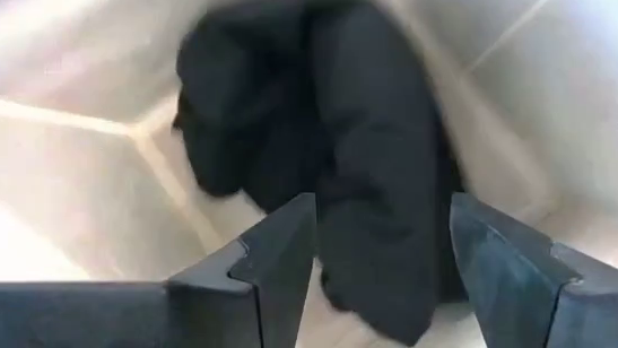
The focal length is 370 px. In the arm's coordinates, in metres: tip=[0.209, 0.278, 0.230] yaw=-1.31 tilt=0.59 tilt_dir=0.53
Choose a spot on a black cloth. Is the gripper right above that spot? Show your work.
Black cloth: at (334, 93)
Where the gripper would land: (403, 219)
Error right in the image ≈ -0.040 m
Error up in the image ≈ 0.076 m
Image right, in the arm's axes = (cos(yaw), sin(yaw)) = (cos(-1.31), sin(-1.31)) = (0.258, -0.966)
Image up, in the arm's axes = (-sin(yaw), cos(yaw)) = (0.966, 0.258)
Move = error right × image right + error up × image up = -0.040 × (0.258, -0.966) + 0.076 × (0.966, 0.258) = (0.063, 0.058) m
Target = tip + move = (0.209, 0.278) + (0.063, 0.058) = (0.272, 0.336) m
Distance to move = √(0.063² + 0.058²) = 0.086 m
Lined up (within 0.02 m)? 0.086 ≥ 0.02, so no
